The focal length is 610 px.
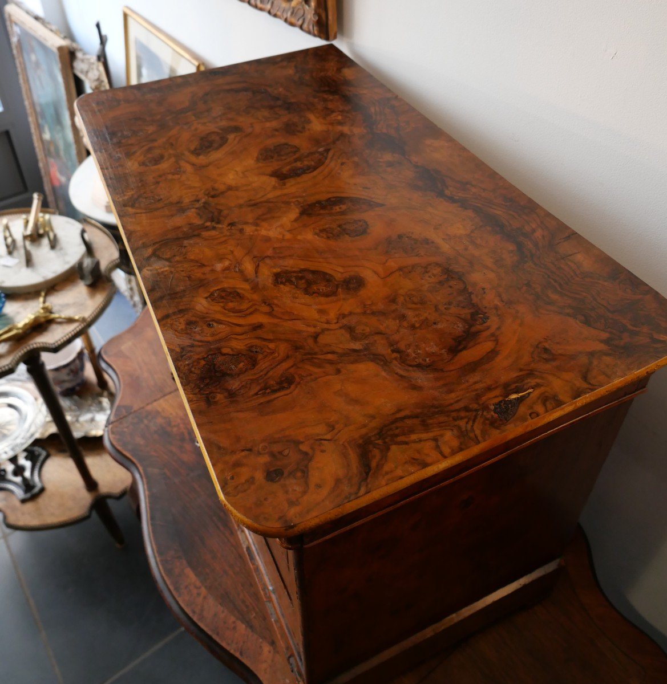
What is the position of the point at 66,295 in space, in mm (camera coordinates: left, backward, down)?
(604, -1373, -105)

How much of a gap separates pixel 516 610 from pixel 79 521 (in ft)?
3.70

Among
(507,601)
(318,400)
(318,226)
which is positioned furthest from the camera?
(507,601)

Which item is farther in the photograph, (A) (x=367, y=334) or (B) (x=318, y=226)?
(B) (x=318, y=226)

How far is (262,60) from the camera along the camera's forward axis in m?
1.00

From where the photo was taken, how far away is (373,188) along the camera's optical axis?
741 mm

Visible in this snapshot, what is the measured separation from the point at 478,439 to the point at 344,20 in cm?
83

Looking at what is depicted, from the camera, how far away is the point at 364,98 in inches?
35.1

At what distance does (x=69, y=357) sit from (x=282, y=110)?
127 centimetres

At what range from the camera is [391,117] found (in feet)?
2.79

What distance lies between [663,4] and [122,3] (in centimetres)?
175

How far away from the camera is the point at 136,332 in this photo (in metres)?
1.23

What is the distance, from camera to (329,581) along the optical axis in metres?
0.56

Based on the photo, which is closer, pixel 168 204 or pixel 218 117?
pixel 168 204

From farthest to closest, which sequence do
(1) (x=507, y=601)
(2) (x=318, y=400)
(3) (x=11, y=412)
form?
(3) (x=11, y=412) → (1) (x=507, y=601) → (2) (x=318, y=400)

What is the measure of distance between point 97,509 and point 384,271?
1276mm

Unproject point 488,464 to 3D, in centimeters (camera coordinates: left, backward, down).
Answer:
(-14, -55, 11)

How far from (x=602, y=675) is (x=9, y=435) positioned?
134 cm

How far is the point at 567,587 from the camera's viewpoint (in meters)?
0.92

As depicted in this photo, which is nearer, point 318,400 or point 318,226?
point 318,400

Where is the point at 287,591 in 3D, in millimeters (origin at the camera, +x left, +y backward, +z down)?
(49, -655, 270)

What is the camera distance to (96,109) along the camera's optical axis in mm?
886

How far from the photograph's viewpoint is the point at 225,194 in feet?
2.44
